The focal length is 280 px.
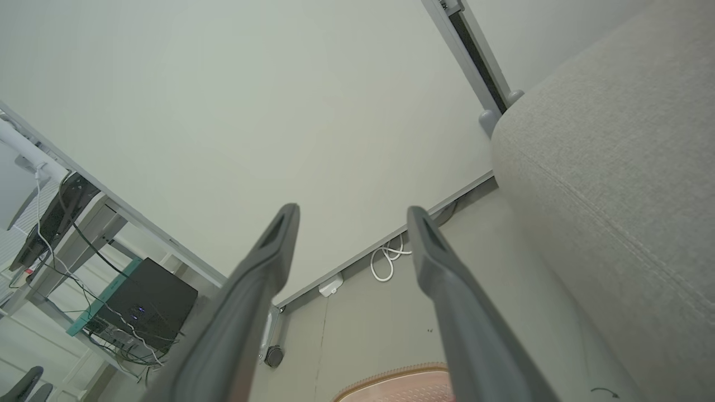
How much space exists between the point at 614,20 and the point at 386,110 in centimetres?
55.2

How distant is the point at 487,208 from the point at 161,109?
2.985 ft

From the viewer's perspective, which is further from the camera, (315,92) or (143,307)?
(143,307)

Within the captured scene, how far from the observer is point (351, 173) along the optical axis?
0.762 metres

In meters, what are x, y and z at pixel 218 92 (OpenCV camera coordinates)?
(-0.330, -0.260, 0.653)

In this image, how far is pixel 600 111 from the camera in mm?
273

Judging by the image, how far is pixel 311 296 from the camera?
41.78 inches

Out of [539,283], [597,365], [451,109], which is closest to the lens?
[597,365]

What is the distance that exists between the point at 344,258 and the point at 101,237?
35.92 inches

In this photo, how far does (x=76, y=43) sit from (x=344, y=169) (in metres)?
0.698

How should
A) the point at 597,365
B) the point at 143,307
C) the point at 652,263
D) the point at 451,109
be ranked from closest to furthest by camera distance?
the point at 652,263 → the point at 597,365 → the point at 451,109 → the point at 143,307

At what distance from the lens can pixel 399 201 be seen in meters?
0.808

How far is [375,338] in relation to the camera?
2.355 ft

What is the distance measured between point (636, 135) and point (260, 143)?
705mm

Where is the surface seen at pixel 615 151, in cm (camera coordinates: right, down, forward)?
(23.6, -4.4, 23.6)

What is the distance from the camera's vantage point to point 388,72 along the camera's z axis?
24.99 inches

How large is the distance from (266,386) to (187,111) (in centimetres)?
85.8

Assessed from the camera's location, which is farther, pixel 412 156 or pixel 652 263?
pixel 412 156

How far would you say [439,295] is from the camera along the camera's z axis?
73 millimetres

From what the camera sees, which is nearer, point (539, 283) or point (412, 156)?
point (539, 283)

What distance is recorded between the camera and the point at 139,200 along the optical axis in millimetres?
799

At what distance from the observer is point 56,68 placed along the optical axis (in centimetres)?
61.8

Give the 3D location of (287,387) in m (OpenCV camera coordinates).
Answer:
(-0.199, 0.562, 0.801)
